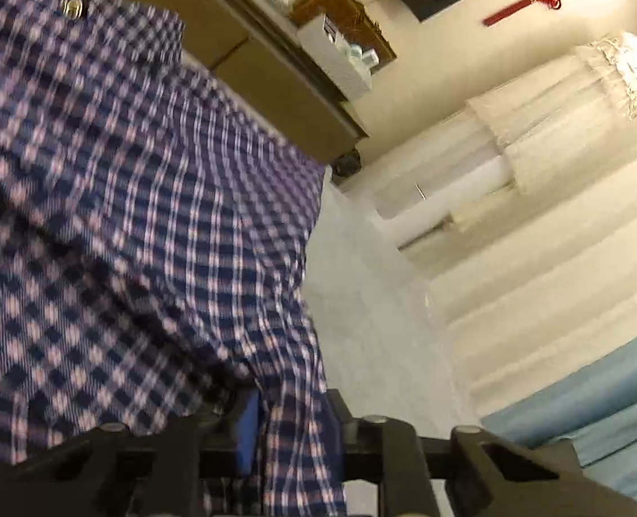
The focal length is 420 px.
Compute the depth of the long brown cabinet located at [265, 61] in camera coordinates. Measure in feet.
3.8 feet

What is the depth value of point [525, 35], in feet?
5.1 feet

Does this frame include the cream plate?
no

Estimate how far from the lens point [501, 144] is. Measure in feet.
5.0 feet

